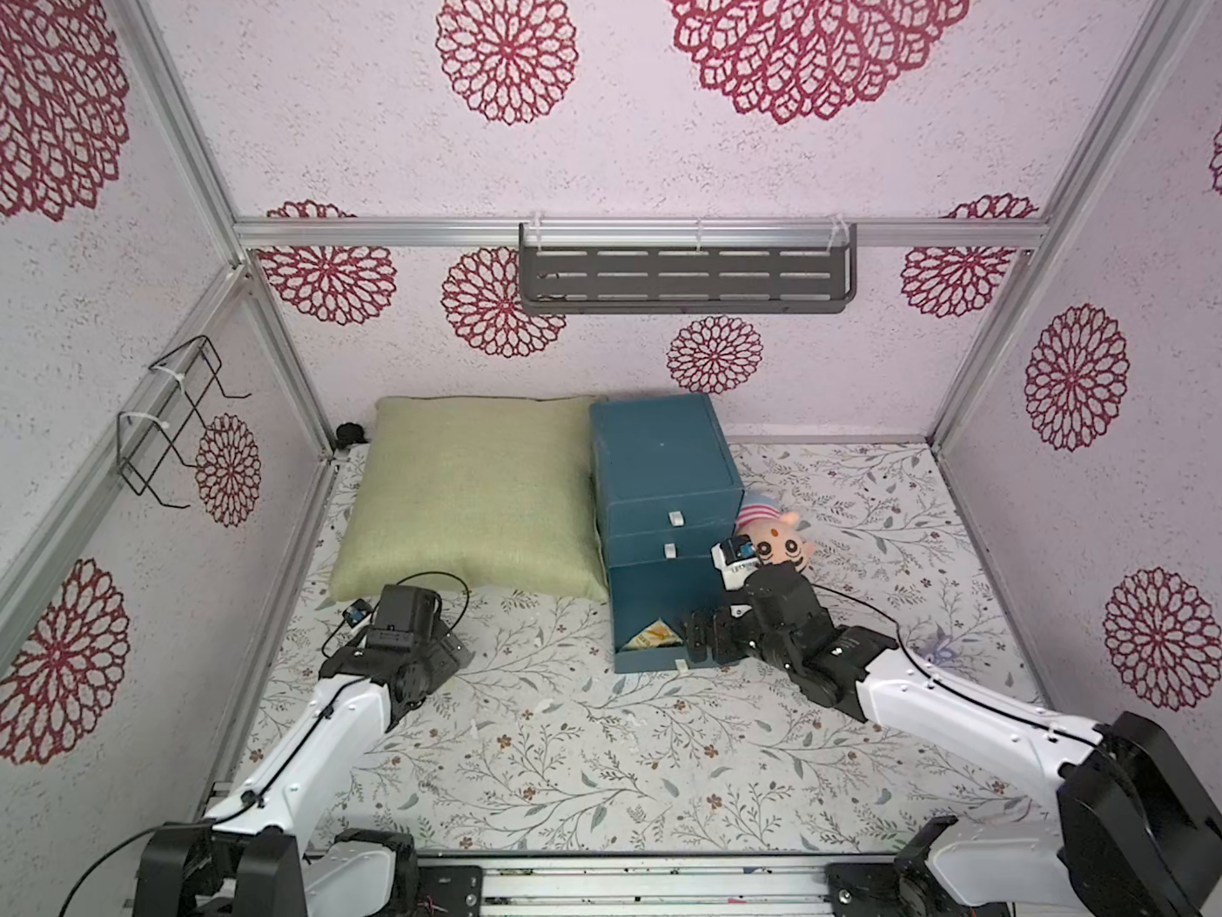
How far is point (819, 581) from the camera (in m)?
1.045
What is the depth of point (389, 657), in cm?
63.0
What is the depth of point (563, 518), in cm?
98.8
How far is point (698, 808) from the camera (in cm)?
82.6
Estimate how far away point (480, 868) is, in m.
0.787
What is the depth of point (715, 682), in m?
0.937
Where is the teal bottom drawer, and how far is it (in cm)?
(669, 591), 95.3 cm
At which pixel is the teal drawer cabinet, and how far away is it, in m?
(668, 475), 0.894 m
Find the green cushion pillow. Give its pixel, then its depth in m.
(511, 503), 0.988 m
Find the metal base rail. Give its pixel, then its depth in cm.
(916, 904), 66.4 cm
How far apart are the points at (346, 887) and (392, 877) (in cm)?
9.2
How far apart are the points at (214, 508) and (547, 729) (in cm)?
57.8
